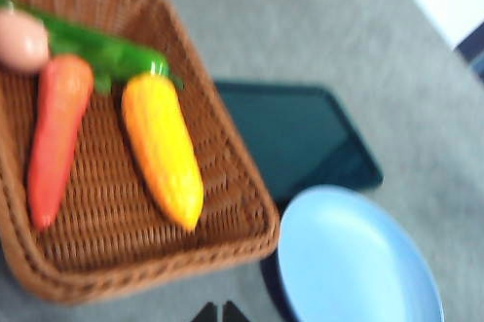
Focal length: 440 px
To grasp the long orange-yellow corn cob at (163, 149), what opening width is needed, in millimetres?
~48 millimetres.
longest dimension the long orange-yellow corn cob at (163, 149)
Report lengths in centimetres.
~14.1 centimetres.
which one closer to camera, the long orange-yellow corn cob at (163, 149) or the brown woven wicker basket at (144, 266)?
The brown woven wicker basket.
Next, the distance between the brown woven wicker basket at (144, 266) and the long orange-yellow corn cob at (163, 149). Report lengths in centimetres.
~11.1 centimetres.
